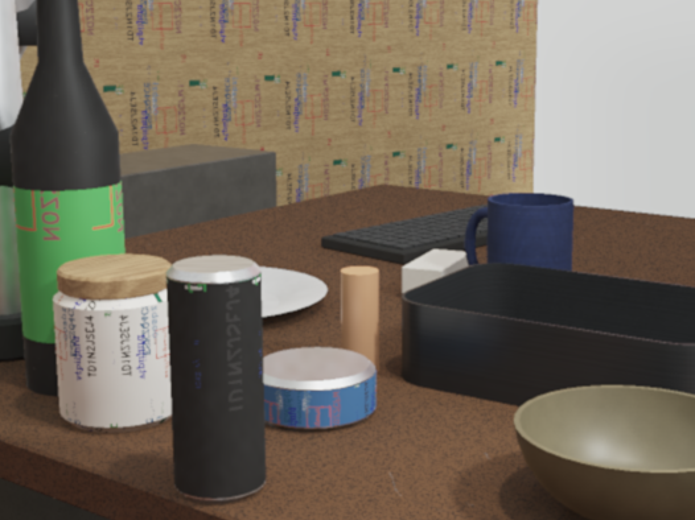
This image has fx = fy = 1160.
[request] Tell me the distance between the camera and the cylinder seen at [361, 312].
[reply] The cylinder seen at [361, 312] sits about 86.8 centimetres away.
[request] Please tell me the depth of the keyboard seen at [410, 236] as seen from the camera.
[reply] 131.2 centimetres, roughly.
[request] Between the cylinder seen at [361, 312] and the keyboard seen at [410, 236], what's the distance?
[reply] About 45.4 centimetres, straight-line.
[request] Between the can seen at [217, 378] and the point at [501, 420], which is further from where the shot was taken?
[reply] The point at [501, 420] is further.
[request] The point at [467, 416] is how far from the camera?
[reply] Roughly 79.2 centimetres from the viewpoint.
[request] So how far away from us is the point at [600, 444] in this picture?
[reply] That's 69.1 centimetres.
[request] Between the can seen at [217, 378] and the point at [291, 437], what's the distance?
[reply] Roughly 13.4 centimetres.
